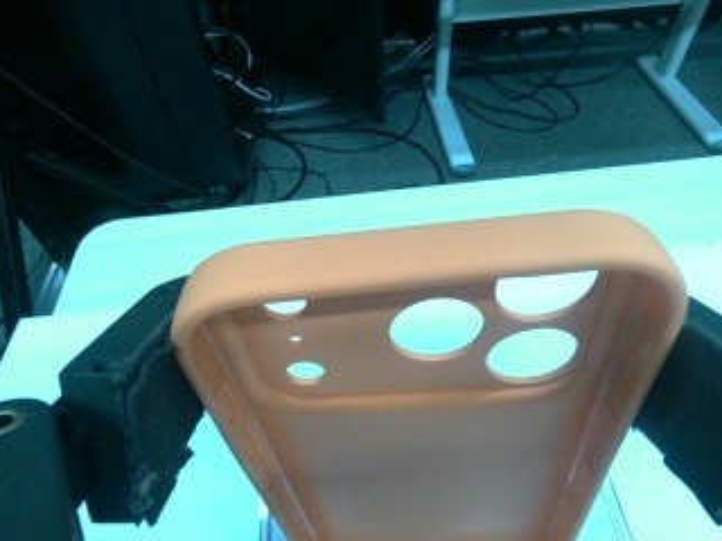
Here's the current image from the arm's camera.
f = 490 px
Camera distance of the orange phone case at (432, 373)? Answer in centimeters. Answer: 8.7 centimeters.
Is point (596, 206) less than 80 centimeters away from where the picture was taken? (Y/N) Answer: Y.
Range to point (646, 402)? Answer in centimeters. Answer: 8.5 centimeters.
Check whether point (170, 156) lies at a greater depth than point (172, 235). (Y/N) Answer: Y.
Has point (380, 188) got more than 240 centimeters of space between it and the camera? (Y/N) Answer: N.
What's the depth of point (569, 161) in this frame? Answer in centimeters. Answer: 134.9 centimeters.
